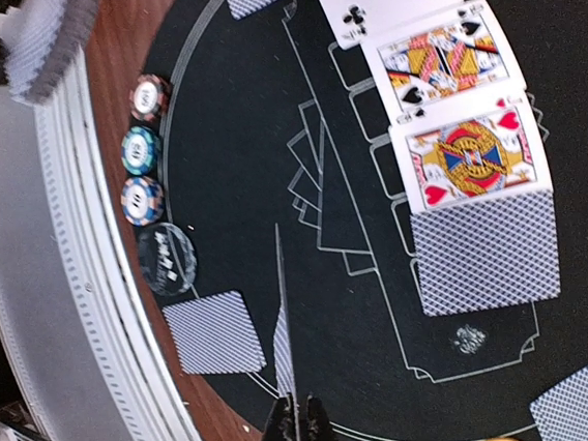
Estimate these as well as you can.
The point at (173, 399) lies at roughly 304 millimeters from the camera.
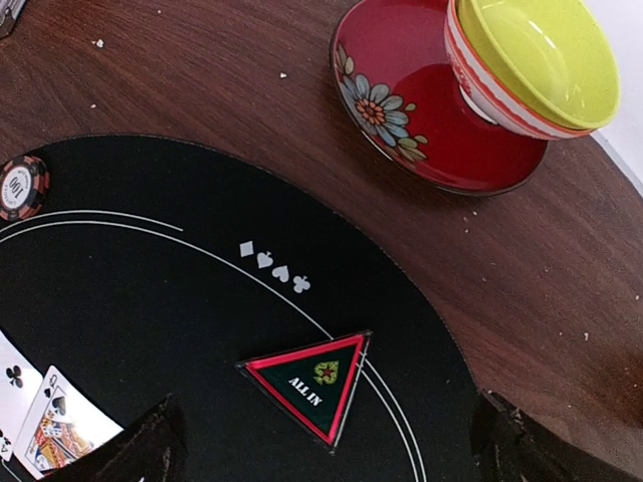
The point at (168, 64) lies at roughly 181 millimeters from the camera.
